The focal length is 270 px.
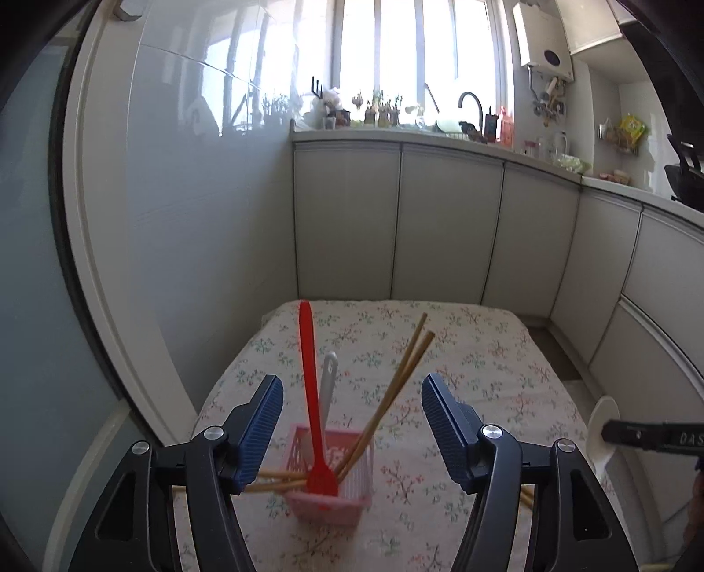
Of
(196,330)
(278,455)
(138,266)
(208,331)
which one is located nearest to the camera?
(138,266)

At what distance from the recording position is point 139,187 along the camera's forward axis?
282mm

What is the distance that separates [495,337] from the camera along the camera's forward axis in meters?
0.531

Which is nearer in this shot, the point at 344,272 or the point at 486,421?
the point at 486,421

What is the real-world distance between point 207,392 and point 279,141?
2.547 ft

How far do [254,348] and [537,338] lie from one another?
3.971 feet

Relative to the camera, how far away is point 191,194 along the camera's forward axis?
0.415m

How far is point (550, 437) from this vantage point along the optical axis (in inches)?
11.74

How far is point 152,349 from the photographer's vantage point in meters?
0.231

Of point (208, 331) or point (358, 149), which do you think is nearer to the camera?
point (208, 331)

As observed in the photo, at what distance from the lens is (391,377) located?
436 mm

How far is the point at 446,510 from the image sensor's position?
0.234m

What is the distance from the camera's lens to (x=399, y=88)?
46.78 inches

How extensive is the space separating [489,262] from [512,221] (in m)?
0.199

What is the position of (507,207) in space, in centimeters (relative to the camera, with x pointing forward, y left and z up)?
(87.6, -59.8, 39.2)

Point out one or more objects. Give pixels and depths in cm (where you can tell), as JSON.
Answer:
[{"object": "pink perforated utensil basket", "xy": [326, 511], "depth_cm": 19.0}, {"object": "white utensil", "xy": [328, 387]}]

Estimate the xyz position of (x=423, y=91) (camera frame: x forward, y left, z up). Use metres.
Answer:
(1.175, -0.410, 1.276)

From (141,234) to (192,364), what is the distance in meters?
0.282
